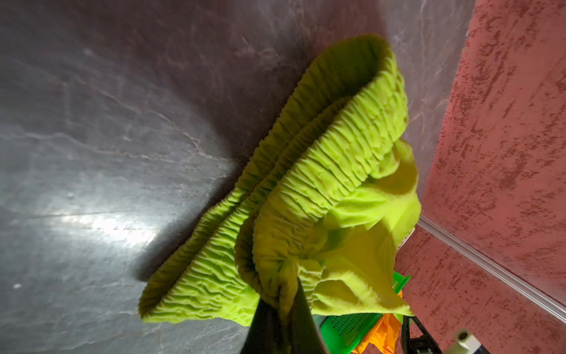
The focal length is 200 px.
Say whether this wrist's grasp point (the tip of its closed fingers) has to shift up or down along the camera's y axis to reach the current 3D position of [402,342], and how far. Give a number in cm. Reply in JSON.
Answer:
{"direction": "down", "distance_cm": 28.2}

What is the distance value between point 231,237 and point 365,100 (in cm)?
9.8

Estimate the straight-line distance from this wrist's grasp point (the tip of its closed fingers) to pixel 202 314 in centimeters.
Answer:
7.6

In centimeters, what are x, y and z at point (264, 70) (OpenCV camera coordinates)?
(-0.8, -5.0, 10.1)

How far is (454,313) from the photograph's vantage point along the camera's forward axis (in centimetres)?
72.3

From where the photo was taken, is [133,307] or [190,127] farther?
[133,307]

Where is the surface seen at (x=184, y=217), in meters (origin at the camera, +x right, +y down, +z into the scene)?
(-0.056, 0.023, 0.115)

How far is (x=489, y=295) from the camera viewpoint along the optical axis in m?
0.702

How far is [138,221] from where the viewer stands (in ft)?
0.326

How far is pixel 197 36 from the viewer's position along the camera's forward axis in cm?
7.7

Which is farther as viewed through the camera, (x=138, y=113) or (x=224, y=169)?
(x=224, y=169)

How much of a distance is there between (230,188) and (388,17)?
154 millimetres

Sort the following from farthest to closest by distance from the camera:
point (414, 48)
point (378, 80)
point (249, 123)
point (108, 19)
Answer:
point (414, 48), point (249, 123), point (378, 80), point (108, 19)

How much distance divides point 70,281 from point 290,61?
5.83 inches

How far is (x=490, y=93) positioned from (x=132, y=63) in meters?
0.437

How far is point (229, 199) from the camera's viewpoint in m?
0.118

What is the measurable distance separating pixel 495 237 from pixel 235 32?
83.7cm

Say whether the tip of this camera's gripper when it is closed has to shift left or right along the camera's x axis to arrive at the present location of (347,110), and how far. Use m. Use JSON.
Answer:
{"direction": "right", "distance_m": 0.031}

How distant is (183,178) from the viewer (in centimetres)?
10.3

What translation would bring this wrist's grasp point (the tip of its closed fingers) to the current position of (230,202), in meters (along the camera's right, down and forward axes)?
(-0.029, -0.036, 0.024)

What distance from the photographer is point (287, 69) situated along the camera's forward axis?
109 mm

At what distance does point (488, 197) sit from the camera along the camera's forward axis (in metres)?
0.463

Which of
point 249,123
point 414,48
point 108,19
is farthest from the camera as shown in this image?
point 414,48

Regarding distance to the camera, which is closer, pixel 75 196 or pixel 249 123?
pixel 75 196

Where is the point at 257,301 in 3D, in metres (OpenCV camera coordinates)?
(-0.017, 0.085, 0.144)

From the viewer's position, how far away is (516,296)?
26.56 inches

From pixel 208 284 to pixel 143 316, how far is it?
1.66 inches
